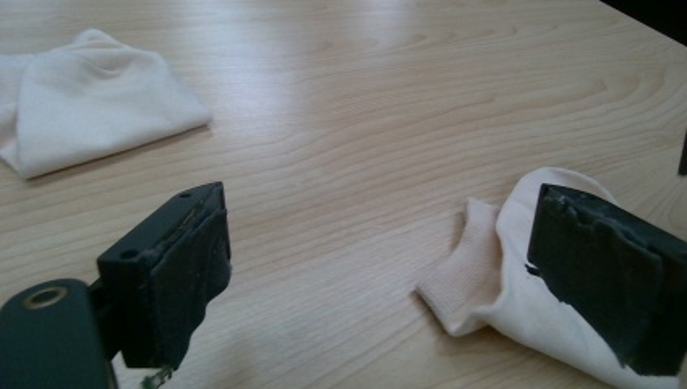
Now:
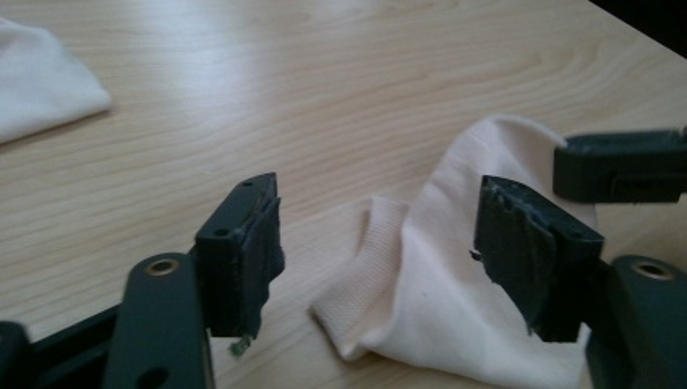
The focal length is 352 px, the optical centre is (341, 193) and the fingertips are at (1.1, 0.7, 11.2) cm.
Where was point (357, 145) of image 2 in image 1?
[432, 163]
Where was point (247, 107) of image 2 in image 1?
[327, 125]
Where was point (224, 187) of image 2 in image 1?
[315, 198]
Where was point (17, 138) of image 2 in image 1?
[135, 147]
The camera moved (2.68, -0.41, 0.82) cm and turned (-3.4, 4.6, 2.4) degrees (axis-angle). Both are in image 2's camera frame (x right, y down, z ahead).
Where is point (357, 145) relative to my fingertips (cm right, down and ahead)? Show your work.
Same point in image 1: (432, 163)
Lens distortion: small
Corrected for the turn = (432, 163) rotated by (3.4, -4.6, -2.4) degrees = (401, 139)
Shift in x = 401 - 357 = 44 px
Pixels from centre = 401 - 341 = 60 px
Depth = (focal length × move right - pixels from centre × move ahead) / shift = (352 × 2.68 - 60 × 0.82) / 44 = (943.36 - 49.2) / 44 = 894.16 / 44 = 20.3 cm
Right of the camera = (x - centre x) × depth / focal length = (357 - 341) × 20.3 / 352 = 0.9 cm
Down from the camera = (y - centre y) × depth / focal length = (145 - 193) × 20.3 / 352 = -2.8 cm
From the fingertips = (right, down, depth) - fingertips = (0.9, -2.8, 20.3) - (1.1, 0.7, 11.2) = (-0.2, -3.5, 9.1) cm
Would closing now pinch that exact spot? no
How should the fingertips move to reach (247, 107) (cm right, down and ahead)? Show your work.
Same point in image 1: (327, 125)
Lens distortion: small
Corrected for the turn = (327, 125) rotated by (3.4, -4.6, -2.4) degrees = (295, 104)
Shift in x = 295 - 247 = 48 px
Pixels from centre = 295 - 341 = -46 px
Depth = (focal length × move right - pixels from centre × move ahead) / shift = (352 × 2.68 - (-46) × 0.82) / 48 = (943.36 - (-37.72)) / 48 = 981.08 / 48 = 20.4 cm
Right of the camera = (x - centre x) × depth / focal length = (247 - 341) × 20.4 / 352 = -5.4 cm
Down from the camera = (y - centre y) × depth / focal length = (107 - 193) × 20.4 / 352 = -5.0 cm
From the fingertips = (right, down, depth) - fingertips = (-5.4, -5.0, 20.4) - (1.1, 0.7, 11.2) = (-6.5, -5.7, 9.2) cm
Would closing now pinch that exact spot? no
